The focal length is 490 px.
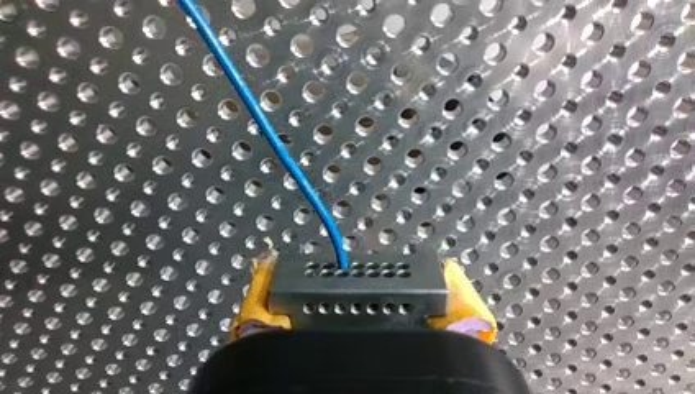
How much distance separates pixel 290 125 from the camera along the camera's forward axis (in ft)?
0.753

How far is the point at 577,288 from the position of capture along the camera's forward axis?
0.267 meters

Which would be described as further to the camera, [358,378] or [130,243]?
[130,243]

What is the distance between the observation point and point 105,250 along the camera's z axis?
264 mm

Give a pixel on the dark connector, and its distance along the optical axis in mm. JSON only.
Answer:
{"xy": [361, 304], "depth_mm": 114}

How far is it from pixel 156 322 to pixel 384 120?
176 millimetres

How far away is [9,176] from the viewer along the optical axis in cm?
24.6

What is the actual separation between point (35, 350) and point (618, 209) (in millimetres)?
340

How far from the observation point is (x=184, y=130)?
0.761ft

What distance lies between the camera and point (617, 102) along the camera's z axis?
22.1 cm

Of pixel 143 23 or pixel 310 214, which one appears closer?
pixel 143 23

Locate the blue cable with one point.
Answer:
(263, 130)

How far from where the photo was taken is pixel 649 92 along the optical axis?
218 mm

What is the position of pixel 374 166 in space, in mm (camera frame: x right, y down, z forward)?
(12, -22, 241)

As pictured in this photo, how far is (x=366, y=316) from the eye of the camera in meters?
0.115

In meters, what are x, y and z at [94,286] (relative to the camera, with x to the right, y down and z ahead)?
(-0.142, 0.042, 0.276)

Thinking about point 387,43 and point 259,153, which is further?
point 259,153

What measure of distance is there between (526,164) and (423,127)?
53 millimetres

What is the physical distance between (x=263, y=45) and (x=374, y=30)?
0.048m
